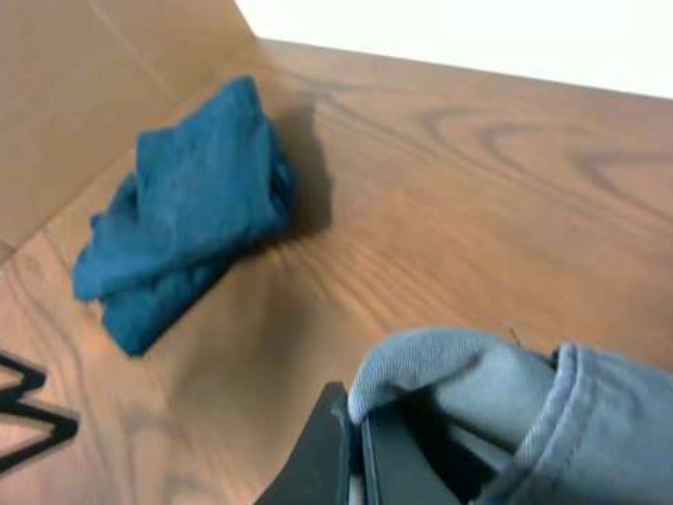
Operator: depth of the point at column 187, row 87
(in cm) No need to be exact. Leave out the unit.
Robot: 87
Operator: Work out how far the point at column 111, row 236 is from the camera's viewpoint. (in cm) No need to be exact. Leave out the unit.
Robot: 54
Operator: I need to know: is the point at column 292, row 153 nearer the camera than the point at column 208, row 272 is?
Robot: no
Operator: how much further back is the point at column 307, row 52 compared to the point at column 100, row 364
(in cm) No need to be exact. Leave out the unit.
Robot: 23
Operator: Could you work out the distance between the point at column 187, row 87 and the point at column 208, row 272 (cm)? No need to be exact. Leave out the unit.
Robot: 51
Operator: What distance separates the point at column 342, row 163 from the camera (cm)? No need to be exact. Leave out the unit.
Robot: 56
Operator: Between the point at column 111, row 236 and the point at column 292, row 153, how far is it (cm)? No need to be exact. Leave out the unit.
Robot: 25
